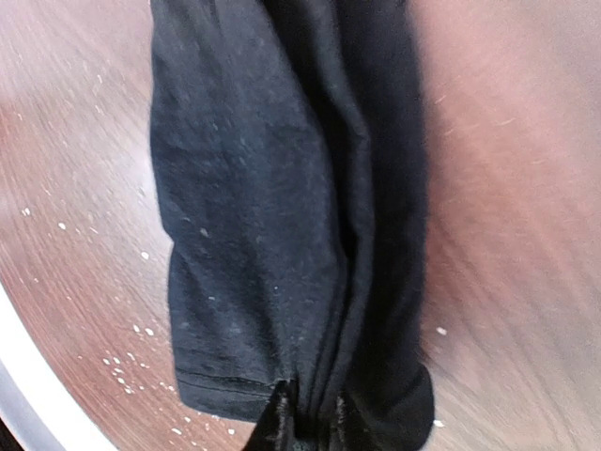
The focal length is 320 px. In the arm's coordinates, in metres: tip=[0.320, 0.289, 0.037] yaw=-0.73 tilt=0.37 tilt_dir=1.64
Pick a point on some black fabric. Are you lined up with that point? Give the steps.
Black fabric: pixel (286, 121)
Going straight down, the gripper lands at: (310, 394)
Offset right in the image ≈ -0.011 m
Offset up in the image ≈ 0.086 m
Image right, in the arm's axes = (cos(yaw), sin(yaw)) = (cos(-0.73), sin(-0.73)) = (0.745, -0.667)
Image up, in the arm's axes = (-sin(yaw), cos(yaw)) = (0.667, 0.745)
Move = offset right · image right + offset up · image up = -0.011 · (0.745, -0.667) + 0.086 · (0.667, 0.745) = (0.049, 0.071) m
Target = tip + move = (0.320, 0.289) + (0.049, 0.071) = (0.369, 0.360) m
Distance to move = √(0.049² + 0.071²) = 0.086 m
Lined up (within 0.02 m)? 0.086 ≥ 0.02, so no
